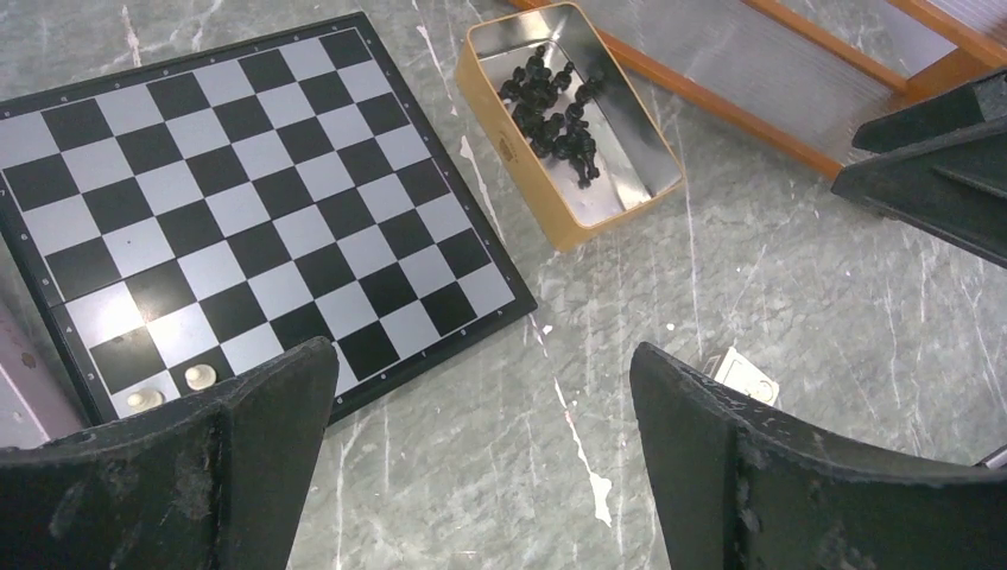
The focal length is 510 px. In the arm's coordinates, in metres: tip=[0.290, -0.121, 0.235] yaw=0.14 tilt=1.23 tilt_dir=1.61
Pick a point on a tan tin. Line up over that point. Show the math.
Tan tin: pixel (513, 152)
Going straight down, the gripper lands at: (403, 413)
Error right in the image ≈ 0.068 m
Error up in the image ≈ 0.204 m
Image right, in the arm's axes = (cos(yaw), sin(yaw)) = (cos(0.14), sin(0.14)) = (0.990, 0.140)
Image up, in the arm's axes = (-sin(yaw), cos(yaw)) = (-0.140, 0.990)
Move = error right × image right + error up × image up = 0.068 × (0.990, 0.140) + 0.204 × (-0.140, 0.990) = (0.039, 0.211) m
Goal = tip + move = (0.290, -0.121) + (0.039, 0.211) = (0.329, 0.090) m
Length of the move = √(0.039² + 0.211²) = 0.215 m
Already lined up (within 0.02 m)? 0.215 ≥ 0.02, so no
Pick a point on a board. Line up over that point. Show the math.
Board: pixel (238, 202)
Going straight down, the gripper lands at: (403, 413)
Error right in the image ≈ -0.125 m
Error up in the image ≈ 0.135 m
Image right, in the arm's axes = (cos(yaw), sin(yaw)) = (cos(0.14), sin(0.14)) = (0.990, 0.140)
Image up, in the arm's axes = (-sin(yaw), cos(yaw)) = (-0.140, 0.990)
Move = error right × image right + error up × image up = -0.125 × (0.990, 0.140) + 0.135 × (-0.140, 0.990) = (-0.143, 0.116) m
Goal = tip + move = (0.290, -0.121) + (-0.143, 0.116) = (0.147, -0.005) m
Length of the move = √((-0.143)² + 0.116²) = 0.184 m
Already lined up (within 0.02 m)? 0.184 ≥ 0.02, so no
